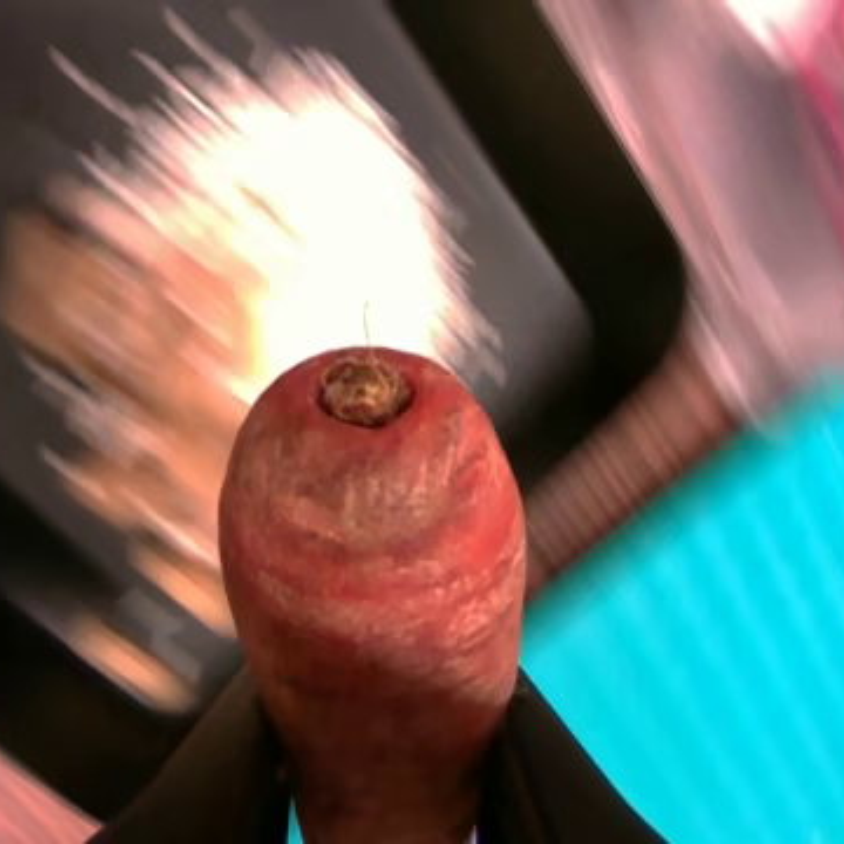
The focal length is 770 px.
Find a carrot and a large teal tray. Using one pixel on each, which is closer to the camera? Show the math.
Carrot: at (369, 491), depth ~ 6.3 cm
Large teal tray: at (774, 659), depth ~ 27.3 cm
Compare the depths: 6.3 < 27.3
Closer to the camera: carrot
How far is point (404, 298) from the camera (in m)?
0.203
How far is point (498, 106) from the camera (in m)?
0.203
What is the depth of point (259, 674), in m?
0.074
